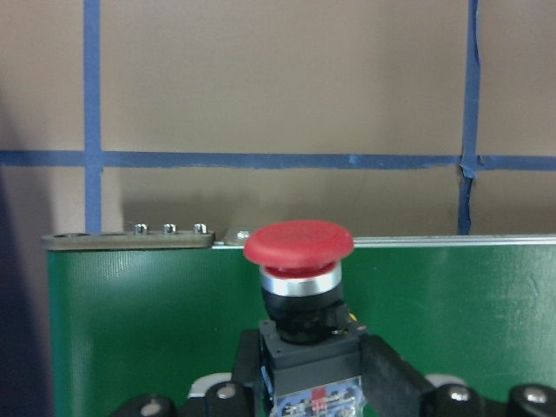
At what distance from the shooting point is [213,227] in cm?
25.7

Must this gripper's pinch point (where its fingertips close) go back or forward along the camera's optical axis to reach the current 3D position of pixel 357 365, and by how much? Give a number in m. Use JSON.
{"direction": "back", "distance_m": 0.033}

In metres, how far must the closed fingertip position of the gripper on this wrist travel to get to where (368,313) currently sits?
0.049

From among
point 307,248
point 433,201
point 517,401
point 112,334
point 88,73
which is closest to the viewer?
point 517,401

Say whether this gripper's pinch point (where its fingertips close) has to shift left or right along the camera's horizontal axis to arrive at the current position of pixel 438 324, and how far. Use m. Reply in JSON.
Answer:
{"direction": "right", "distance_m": 0.066}

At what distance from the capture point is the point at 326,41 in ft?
0.833

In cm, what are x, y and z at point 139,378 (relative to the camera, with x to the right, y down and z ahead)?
(-6.9, 8.2, 19.6)

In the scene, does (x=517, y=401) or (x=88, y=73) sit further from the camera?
(x=88, y=73)

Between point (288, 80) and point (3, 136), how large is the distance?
179mm

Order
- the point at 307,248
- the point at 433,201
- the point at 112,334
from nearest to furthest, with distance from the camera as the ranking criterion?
1. the point at 307,248
2. the point at 112,334
3. the point at 433,201

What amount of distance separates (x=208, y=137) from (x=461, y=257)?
0.526 ft

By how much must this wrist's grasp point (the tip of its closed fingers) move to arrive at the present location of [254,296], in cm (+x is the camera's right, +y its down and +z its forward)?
(-2.5, -1.5, 3.6)

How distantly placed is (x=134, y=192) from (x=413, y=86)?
19.0 centimetres

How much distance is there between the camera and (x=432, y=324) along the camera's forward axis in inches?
7.88

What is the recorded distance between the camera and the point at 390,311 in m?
0.198

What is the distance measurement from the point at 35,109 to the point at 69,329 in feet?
0.455

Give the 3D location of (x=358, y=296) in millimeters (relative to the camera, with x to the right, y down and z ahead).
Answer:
(38, 42, 197)

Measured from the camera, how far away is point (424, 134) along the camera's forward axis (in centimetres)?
26.3

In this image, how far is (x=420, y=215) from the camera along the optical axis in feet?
0.876

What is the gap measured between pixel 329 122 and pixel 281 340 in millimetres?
156

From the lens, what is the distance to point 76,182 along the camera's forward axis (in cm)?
25.0

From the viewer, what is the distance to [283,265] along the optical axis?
0.454 feet

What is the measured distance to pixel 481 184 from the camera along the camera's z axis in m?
0.268

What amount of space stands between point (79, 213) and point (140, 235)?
8.2 cm

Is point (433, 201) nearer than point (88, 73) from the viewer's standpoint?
No

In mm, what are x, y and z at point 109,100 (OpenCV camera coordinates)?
(-105, -67, 247)

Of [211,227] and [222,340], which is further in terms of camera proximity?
[211,227]
